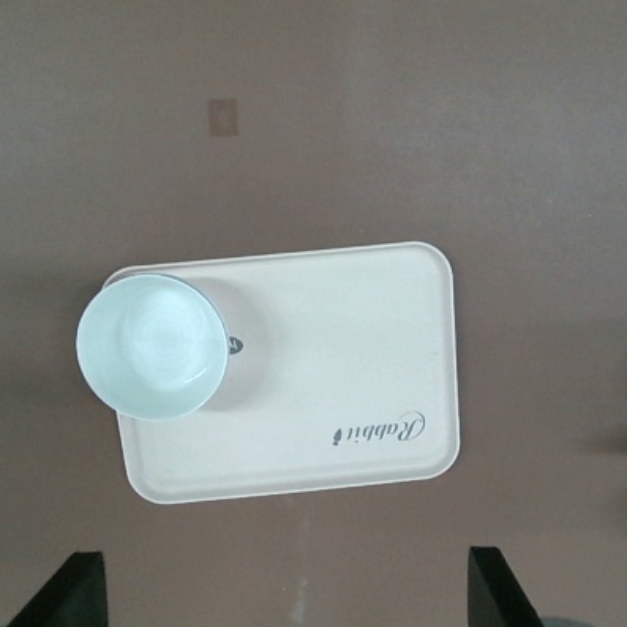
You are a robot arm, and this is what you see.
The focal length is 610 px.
[request] Estimate the left/right move needed to align the gripper with the light blue cup @ 153,338. [m] Tell me briefly.
[reply] Probably 0.140 m to the left.
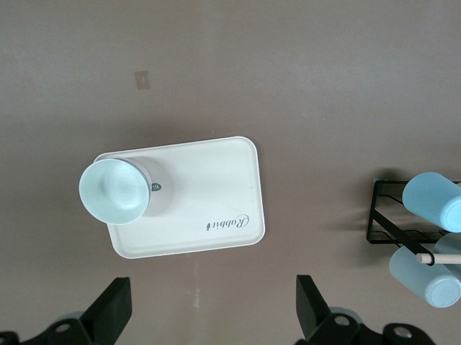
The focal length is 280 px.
[request] Estimate the left/right move needed to align the gripper with the mint cup @ 114,186. [m] Tell me briefly.
[reply] Probably 0.210 m to the left.
